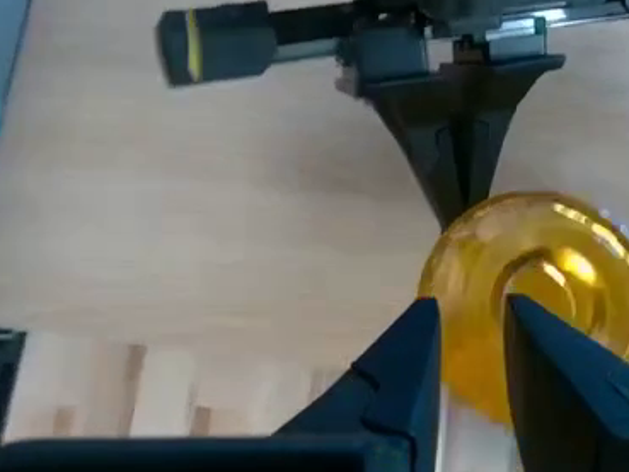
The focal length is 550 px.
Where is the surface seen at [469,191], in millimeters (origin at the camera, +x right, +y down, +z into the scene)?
(58, -17, 202)

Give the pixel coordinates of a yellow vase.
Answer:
(544, 302)

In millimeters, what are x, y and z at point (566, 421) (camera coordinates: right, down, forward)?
(31, 23, 65)

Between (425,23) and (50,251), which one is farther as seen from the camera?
(50,251)

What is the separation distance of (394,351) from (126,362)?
38.7 centimetres

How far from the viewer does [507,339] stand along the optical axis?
0.300 ft

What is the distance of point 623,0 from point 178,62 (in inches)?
5.63

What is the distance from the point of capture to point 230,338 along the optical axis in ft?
0.857

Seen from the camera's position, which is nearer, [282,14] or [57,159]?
[282,14]

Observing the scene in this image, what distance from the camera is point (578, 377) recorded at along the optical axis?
0.066m

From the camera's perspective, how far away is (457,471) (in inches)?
14.13

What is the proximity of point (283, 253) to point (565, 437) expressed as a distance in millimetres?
201

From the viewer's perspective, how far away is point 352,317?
248 millimetres

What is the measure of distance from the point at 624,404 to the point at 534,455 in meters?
0.024

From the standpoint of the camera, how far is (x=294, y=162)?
26.8cm

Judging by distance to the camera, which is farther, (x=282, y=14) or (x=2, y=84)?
(x=2, y=84)

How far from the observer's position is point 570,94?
0.239 m

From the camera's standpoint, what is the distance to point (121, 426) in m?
0.423
